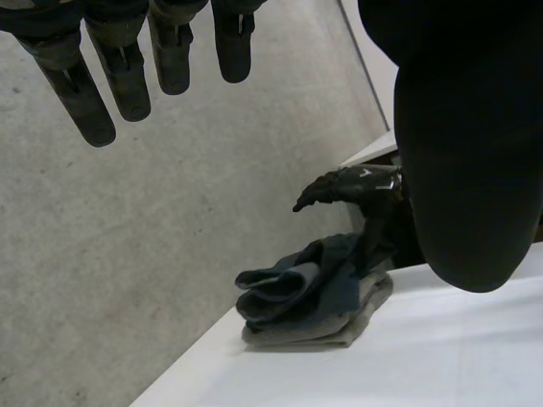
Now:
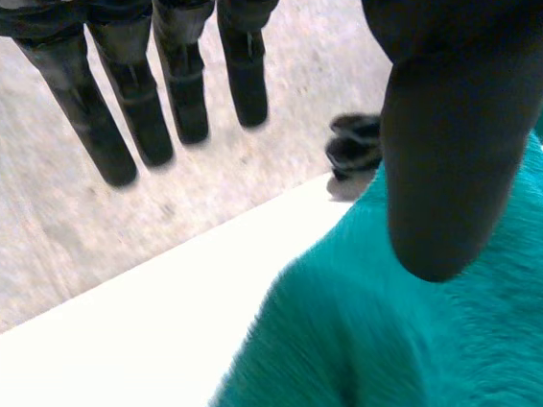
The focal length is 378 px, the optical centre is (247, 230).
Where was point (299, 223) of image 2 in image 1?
[226, 385]
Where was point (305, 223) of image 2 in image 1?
[232, 385]
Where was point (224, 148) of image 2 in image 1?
[132, 310]
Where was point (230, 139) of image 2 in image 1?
[137, 299]
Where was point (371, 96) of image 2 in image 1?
[259, 221]
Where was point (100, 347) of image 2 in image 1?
out of view
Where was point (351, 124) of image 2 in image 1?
[255, 282]
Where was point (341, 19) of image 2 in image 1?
[219, 163]
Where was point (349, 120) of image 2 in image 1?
[253, 277]
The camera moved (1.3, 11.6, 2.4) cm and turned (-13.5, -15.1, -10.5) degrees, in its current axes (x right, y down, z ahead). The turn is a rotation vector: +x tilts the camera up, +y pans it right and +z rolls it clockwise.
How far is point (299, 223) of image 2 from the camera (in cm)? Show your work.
Match in image 1: (226, 385)
Lens distortion: small
With the camera's turn undone = (226, 385) rotated by (13.5, 15.1, 10.5) degrees = (306, 293)
Parallax in y = 293 − 223 = 70 px
Pixels from centre = 293 − 230 = 63 px
Depth = (focal length × move down − pixels from centre × move ahead) / parallax = (378 × 11.6 − 63 × 2.4) / 70 = (4384.8 − 151.2) / 70 = 4233.6 / 70 = 60.5 cm
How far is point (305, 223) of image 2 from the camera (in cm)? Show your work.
Match in image 1: (232, 385)
Lens distortion: small
With the camera's turn undone = (232, 385) rotated by (13.5, 15.1, 10.5) degrees = (312, 294)
Parallax in y = 294 − 223 = 71 px
Pixels from centre = 294 − 230 = 64 px
Depth = (focal length × move down − pixels from centre × move ahead) / parallax = (378 × 11.6 − 64 × 2.4) / 71 = (4384.8 − 153.6) / 71 = 4231.2 / 71 = 59.6 cm
